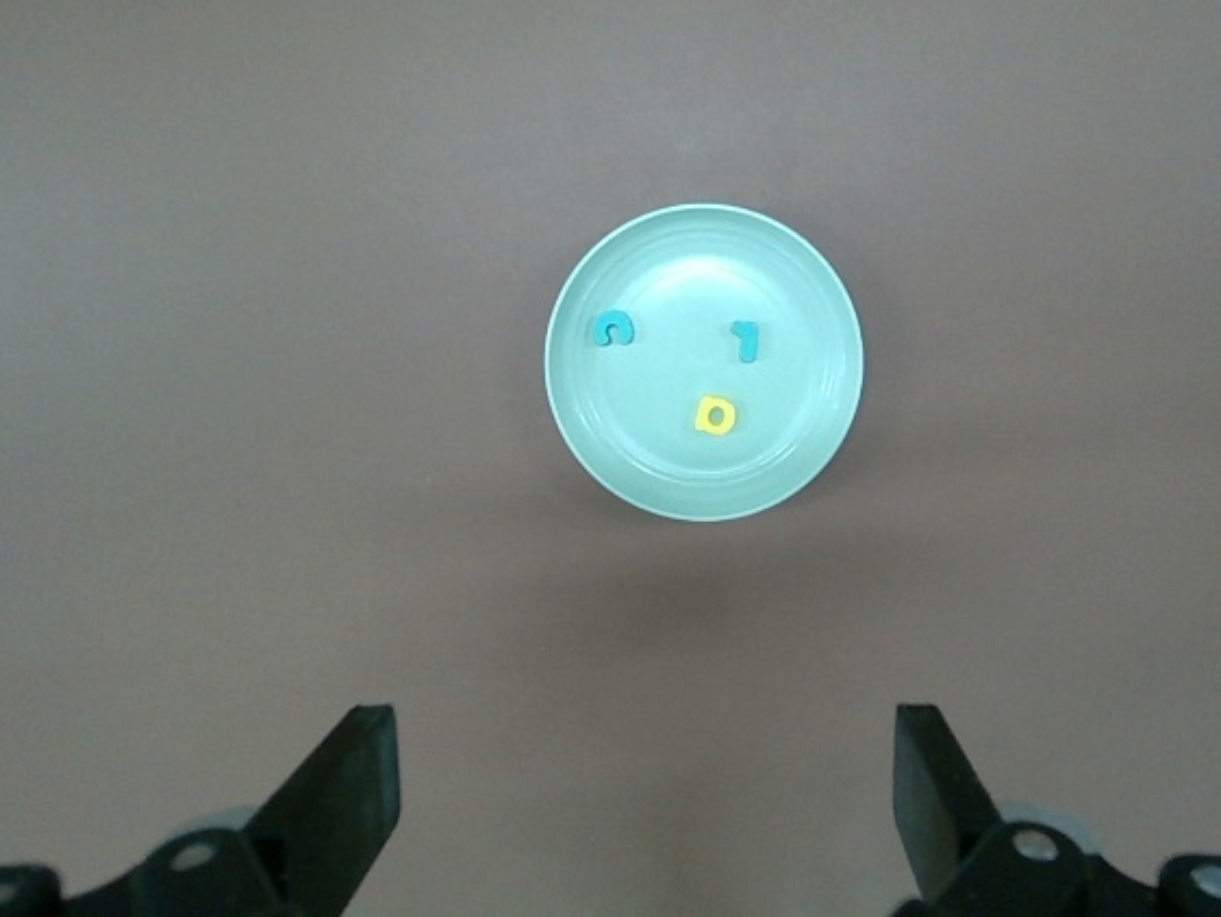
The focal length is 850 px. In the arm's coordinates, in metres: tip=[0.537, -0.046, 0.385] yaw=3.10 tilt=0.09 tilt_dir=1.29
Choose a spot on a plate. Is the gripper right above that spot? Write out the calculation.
Plate: at (702, 340)
Going straight down, the gripper lands at: (698, 397)
Error right in the picture ≈ 0.003 m
Error up in the picture ≈ 0.037 m
Picture right, in the arm's axes = (cos(yaw), sin(yaw)) = (cos(3.10), sin(3.10)) = (-0.999, 0.042)
Picture up, in the arm's axes = (-sin(yaw), cos(yaw)) = (-0.042, -0.999)
Move = error right · picture right + error up · picture up = 0.003 · (-0.999, 0.042) + 0.037 · (-0.042, -0.999) = (-0.005, -0.037) m
New position = tip + move = (0.537, -0.046) + (-0.005, -0.037) = (0.532, -0.083) m
Length of the move = √((-0.005)² + (-0.037)²) = 0.037 m
Lined up (within 0.02 m)? 0.037 ≥ 0.02, so no
